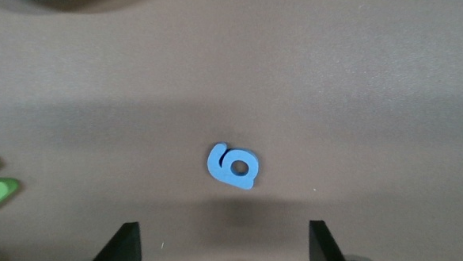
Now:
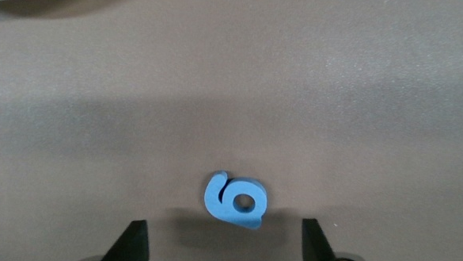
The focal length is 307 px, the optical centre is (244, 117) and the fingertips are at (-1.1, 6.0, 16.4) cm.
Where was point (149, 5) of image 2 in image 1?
[167, 4]
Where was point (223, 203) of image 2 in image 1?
[222, 167]
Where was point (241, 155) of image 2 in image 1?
[239, 129]
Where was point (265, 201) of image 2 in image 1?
[257, 167]
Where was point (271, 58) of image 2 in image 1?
[265, 50]
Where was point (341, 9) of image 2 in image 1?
[324, 11]
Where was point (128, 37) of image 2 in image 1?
[149, 30]
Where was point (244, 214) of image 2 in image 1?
[239, 177]
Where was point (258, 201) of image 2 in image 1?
[251, 167]
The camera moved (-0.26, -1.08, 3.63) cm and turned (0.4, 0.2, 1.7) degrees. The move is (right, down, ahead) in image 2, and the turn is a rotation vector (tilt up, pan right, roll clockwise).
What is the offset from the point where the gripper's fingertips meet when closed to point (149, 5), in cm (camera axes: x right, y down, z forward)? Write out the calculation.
Match in image 1: (167, 4)
Lens distortion: small
Corrected for the turn = (167, 4) rotated by (-0.4, -0.2, -1.7) degrees = (163, 9)
Parallax in x = 163 - 149 = 14 px
Pixels from centre = 163 - 244 = -81 px
Depth = (focal length * move right - pixels from centre * move ahead) / parallax = (307 * (-0.26) - (-81) * 3.63) / 14 = (-79.82 - (-294.03)) / 14 = 214.21 / 14 = 15.3 cm
Right of the camera = (x - centre x) * depth / focal length = (149 - 244) * 15.3 / 307 = -4.7 cm
Down from the camera = (y - centre y) * depth / focal length = (5 - 117) * 15.3 / 307 = -5.6 cm
Offset = (right, down, depth) - fingertips = (-4.7, -5.6, 15.3) - (-1.1, 6.0, 16.4) = (-3.6, -11.6, -1.1) cm
Is that point where the fingertips would close? no
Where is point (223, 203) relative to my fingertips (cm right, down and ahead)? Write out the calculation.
Match in image 1: (222, 167)
Lens distortion: small
Corrected for the turn = (222, 167) rotated by (-0.4, -0.2, -1.7) degrees = (222, 170)
Parallax in y = 170 - 203 = -33 px
Pixels from centre = 170 - 117 = 53 px
Depth = (focal length * move down - pixels from centre * move ahead) / parallax = (307 * (-1.08) - 53 * 3.63) / (-33) = (-331.56 - 192.39) / (-33) = -523.95 / (-33) = 15.9 cm
Right of the camera = (x - centre x) * depth / focal length = (223 - 244) * 15.9 / 307 = -1.1 cm
Down from the camera = (y - centre y) * depth / focal length = (203 - 117) * 15.9 / 307 = 4.5 cm
Offset = (right, down, depth) - fingertips = (-1.1, 4.5, 15.9) - (-1.1, 6.0, 16.4) = (0.0, -1.5, -0.5) cm
Is that point where the fingertips would close? maybe
